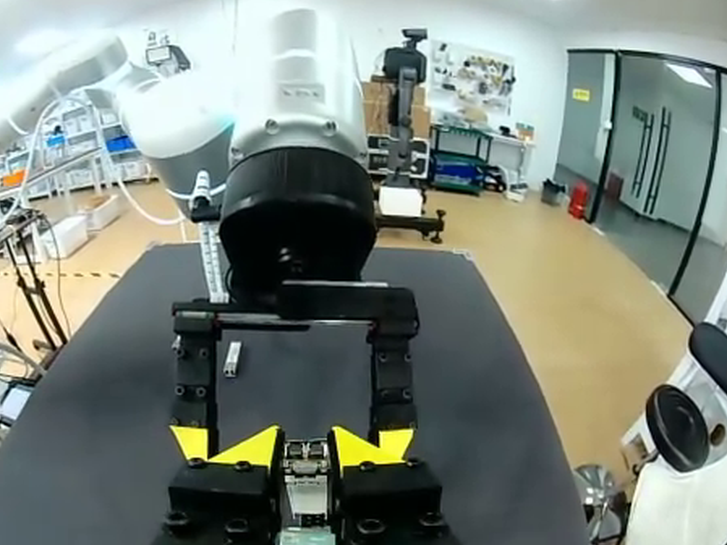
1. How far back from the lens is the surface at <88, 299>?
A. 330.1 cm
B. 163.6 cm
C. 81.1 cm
B. 163.6 cm
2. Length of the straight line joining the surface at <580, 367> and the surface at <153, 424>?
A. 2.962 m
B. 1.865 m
B. 1.865 m
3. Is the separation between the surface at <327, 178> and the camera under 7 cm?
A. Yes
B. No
B. No
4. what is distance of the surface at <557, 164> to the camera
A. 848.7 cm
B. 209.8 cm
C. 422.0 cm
C. 422.0 cm
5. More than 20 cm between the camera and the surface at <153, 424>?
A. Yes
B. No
A. Yes
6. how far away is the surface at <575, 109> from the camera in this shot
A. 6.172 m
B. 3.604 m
B. 3.604 m
